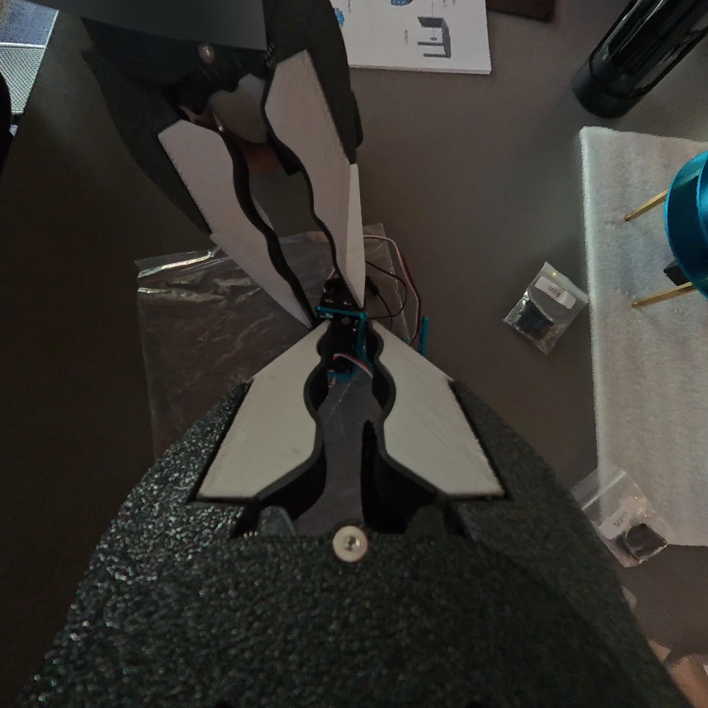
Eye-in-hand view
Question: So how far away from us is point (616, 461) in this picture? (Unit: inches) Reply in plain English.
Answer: The depth of point (616, 461) is 7.9 inches.

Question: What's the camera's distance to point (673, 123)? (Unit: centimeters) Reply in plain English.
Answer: Relative to the camera, point (673, 123) sits at a depth of 25.7 centimeters.

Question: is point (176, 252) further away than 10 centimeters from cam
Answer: yep

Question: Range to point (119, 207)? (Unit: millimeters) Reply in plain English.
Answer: The estimated depth of point (119, 207) from the camera is 211 millimeters.

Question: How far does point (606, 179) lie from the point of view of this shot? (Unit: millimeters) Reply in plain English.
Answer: The camera is separated from point (606, 179) by 237 millimeters.

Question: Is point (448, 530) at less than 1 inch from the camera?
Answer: nope

